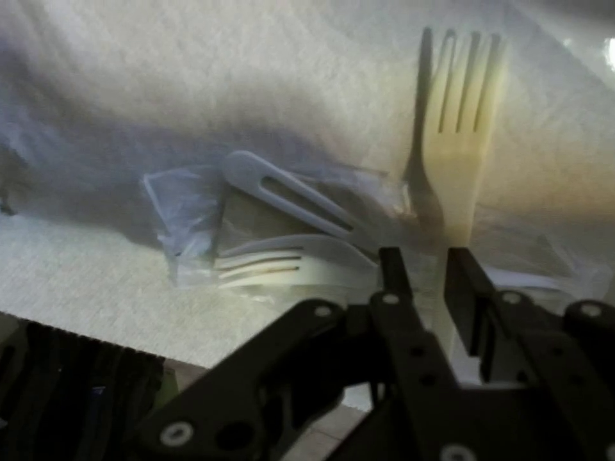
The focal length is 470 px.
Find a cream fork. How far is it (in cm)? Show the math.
Location: (455, 164)
Edges: (440, 206), (477, 32)
Span in the image = sqrt((477 - 440)^2 + (206 - 32)^2) = 178 px
Physical span ≈ 5.2 cm
Distance from the camera = focal length * physical span / span in the image = 470 * 5.2 / 178 = 13.7 cm
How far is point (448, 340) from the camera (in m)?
0.182
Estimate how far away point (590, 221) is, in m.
0.161
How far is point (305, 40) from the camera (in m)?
0.126
